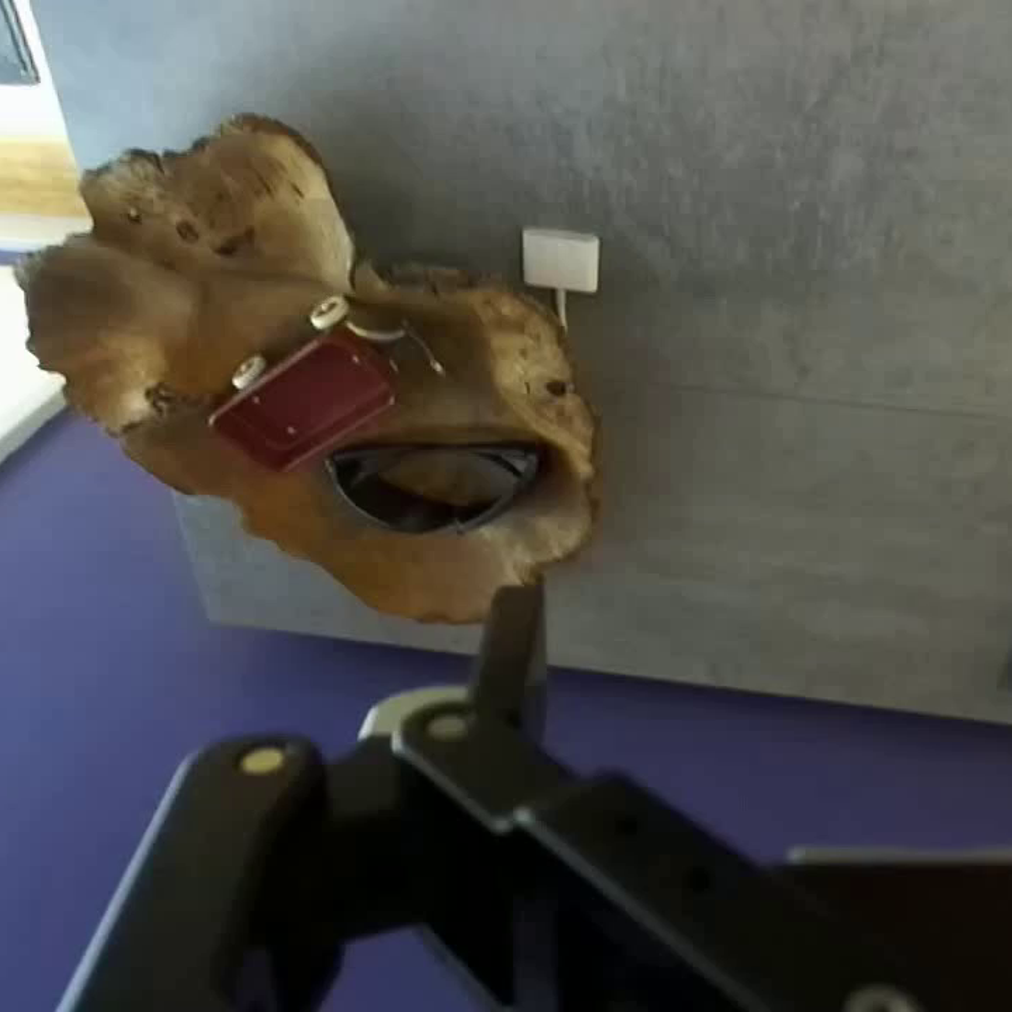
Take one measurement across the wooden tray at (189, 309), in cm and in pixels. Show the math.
Real size ≈ 29.4 cm
Edges: (87, 208), (578, 551)
Size in the image = √((578 - 87)² + (551 - 208)²) = 599 px
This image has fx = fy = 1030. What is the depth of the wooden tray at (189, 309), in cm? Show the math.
Depth = focal length · real size / size in the image = 1030 · 29.4 / 599 = 50.6 cm
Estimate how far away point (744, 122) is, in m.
0.472
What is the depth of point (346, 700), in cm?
70.1
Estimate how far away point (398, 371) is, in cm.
55.6
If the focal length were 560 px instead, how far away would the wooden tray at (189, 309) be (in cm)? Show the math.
Depth = focal length · real size / size in the image = 560 · 29.4 / 599 = 27.5 cm
